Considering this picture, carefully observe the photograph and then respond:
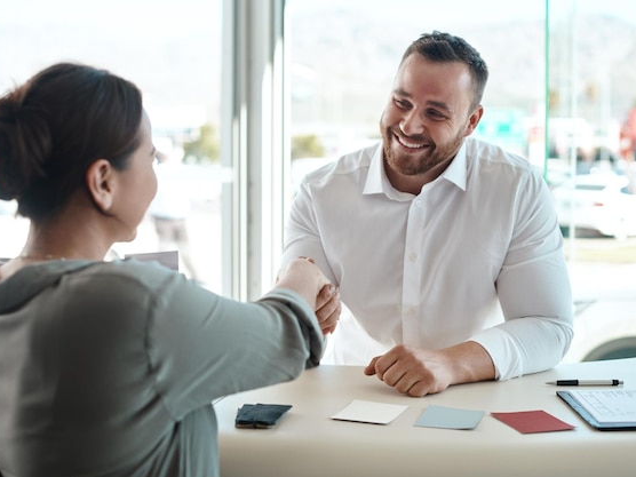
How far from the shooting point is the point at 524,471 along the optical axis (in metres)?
1.62

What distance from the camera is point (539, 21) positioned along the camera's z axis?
12.9 ft

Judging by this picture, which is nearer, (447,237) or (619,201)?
(447,237)

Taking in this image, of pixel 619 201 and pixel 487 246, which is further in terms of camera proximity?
pixel 619 201

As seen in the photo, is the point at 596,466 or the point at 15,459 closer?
the point at 15,459

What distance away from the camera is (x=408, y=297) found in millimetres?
2560

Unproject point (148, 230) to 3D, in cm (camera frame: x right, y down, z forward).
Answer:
(-87, -4, 432)

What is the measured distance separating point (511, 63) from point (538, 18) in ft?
0.76

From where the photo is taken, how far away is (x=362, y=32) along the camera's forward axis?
4.28 meters

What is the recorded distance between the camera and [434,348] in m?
2.57

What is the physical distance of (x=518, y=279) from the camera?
2.42 meters

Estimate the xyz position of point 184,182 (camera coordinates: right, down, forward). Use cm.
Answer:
(-68, -28, 430)

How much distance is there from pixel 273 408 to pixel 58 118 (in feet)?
2.76

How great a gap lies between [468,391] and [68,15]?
9.22 ft

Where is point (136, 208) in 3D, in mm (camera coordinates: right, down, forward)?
(-293, -48, 1367)

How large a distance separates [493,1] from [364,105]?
80 centimetres

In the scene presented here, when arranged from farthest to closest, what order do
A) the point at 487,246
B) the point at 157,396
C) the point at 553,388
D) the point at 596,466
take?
the point at 487,246 → the point at 553,388 → the point at 596,466 → the point at 157,396

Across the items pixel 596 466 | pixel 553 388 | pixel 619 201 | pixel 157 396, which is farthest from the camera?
pixel 619 201

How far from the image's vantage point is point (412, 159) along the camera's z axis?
258 cm

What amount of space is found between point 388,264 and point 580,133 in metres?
1.74

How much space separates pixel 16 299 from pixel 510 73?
326 cm

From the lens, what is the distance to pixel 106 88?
1250mm

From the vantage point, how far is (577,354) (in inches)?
161
